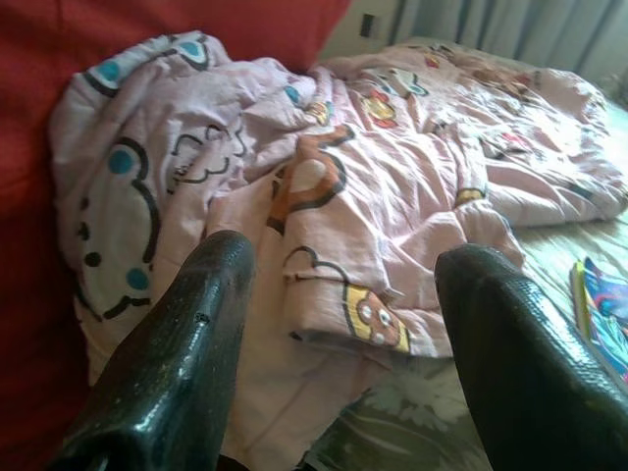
Distance of the spot at 372,278 from camera < 20 inches?
Yes.

I want to know how far the spot at 323,328 is from the camera. Report lengths in inches. Leave out the unit.
11.4

Is the spot at 11,167 or is the spot at 567,18 the farther one from the camera?
spot at 567,18

From this vantage point, how far off is the spot at 455,195? Report lengths in inches. Leave out the unit.
18.3

What's the camera's distance to the spot at 538,204? Report lengths in inches. Leave out the unit.
20.1

What's the distance between the spot at 455,195 and the spot at 372,278? Report lengths in inches. Leave out the unit.
7.9

